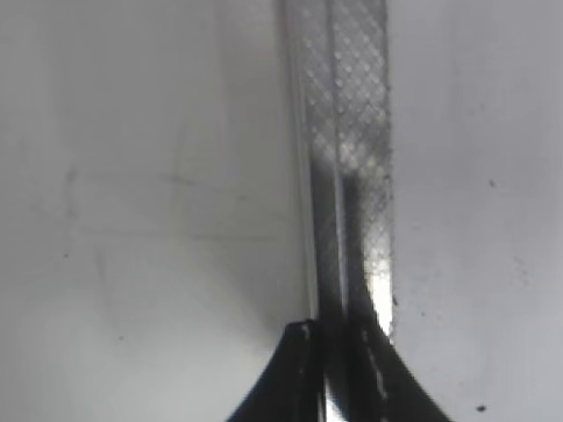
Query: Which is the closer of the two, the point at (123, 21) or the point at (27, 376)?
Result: The point at (123, 21) is nearer.
